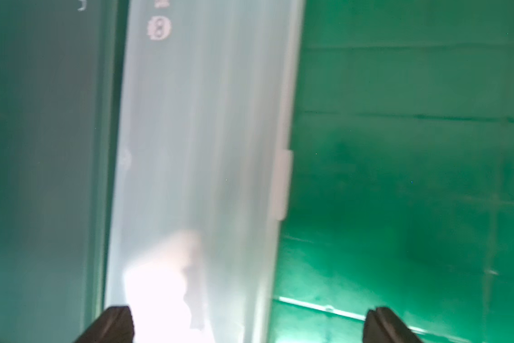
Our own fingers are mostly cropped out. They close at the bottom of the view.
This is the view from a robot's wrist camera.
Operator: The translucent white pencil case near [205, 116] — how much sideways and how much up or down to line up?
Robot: left by 2.3 centimeters; up by 4.4 centimeters
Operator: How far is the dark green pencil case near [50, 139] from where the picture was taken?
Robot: 14.6 centimeters
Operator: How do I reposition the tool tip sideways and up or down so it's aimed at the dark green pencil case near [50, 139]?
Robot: left by 10.0 centimeters; up by 2.8 centimeters
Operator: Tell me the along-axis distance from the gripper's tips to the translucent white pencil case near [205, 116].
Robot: 5.7 centimeters
